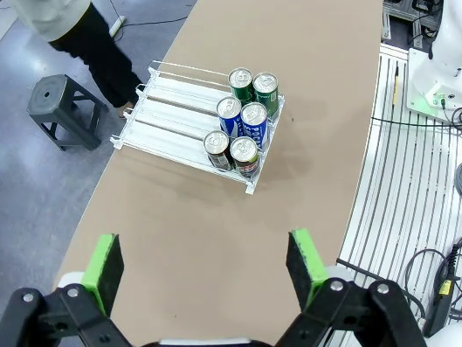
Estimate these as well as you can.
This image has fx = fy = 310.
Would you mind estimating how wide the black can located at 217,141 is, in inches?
about 1.7in
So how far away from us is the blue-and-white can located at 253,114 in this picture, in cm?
about 60.2cm
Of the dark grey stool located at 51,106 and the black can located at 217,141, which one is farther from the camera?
the dark grey stool
